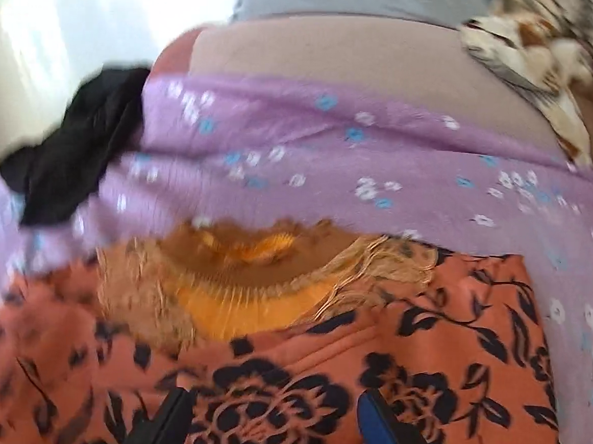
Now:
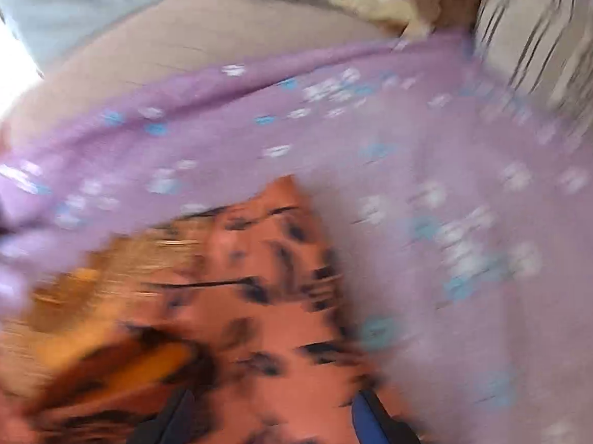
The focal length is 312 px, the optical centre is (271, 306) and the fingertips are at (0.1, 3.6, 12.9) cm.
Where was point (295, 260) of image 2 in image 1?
[528, 333]
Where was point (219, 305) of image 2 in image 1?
[457, 343]
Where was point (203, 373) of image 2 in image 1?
[442, 403]
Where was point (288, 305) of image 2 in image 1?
[519, 368]
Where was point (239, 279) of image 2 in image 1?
[479, 327]
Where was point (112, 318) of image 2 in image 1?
[322, 305]
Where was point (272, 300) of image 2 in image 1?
[508, 358]
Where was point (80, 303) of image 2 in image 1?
[273, 270]
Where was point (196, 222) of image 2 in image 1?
[433, 253]
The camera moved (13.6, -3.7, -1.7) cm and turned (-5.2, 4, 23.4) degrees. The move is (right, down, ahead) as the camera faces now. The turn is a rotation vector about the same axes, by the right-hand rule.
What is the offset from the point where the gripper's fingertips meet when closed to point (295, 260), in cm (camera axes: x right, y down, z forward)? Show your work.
Match in image 1: (528, 333)
Lens distortion: too large to triangulate
Depth by eye ≈ 20.0 cm
Right of the camera = (x - centre x) · depth / focal length = (295 - 271) · 20.0 / 312 = 1.5 cm
Down from the camera = (y - centre y) · depth / focal length = (260 - 306) · 20.0 / 312 = -2.9 cm
Offset = (right, down, depth) - fingertips = (1.5, -2.9, 20.0) - (0.1, 3.6, 12.9) = (1.4, -6.5, 7.1) cm
Between the fingers? no
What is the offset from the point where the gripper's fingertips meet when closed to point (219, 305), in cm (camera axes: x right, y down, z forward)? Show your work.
Match in image 1: (457, 343)
Lens distortion: too large to triangulate
Depth by eye ≈ 19.8 cm
Right of the camera = (x - centre x) · depth / focal length = (219 - 271) · 19.8 / 312 = -3.3 cm
Down from the camera = (y - centre y) · depth / focal length = (305 - 306) · 19.8 / 312 = -0.1 cm
Offset = (right, down, depth) - fingertips = (-3.3, -0.1, 19.8) - (0.1, 3.6, 12.9) = (-3.4, -3.7, 6.9) cm
Between the fingers? no
